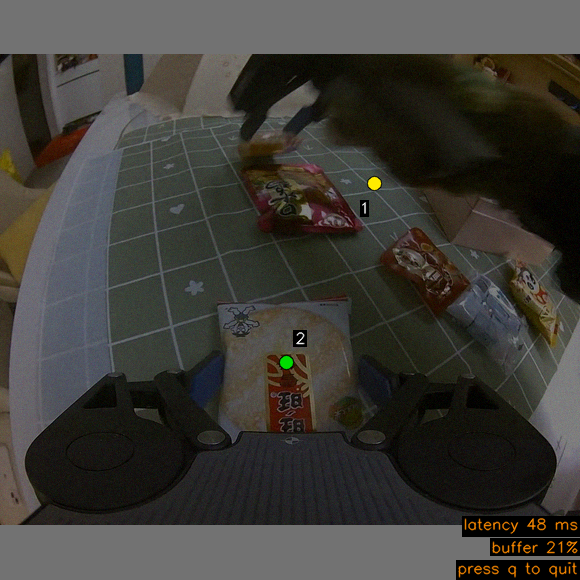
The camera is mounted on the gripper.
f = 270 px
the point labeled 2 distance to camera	14.3 cm.
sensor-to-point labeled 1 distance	31.1 cm.
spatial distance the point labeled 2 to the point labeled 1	26.6 cm.
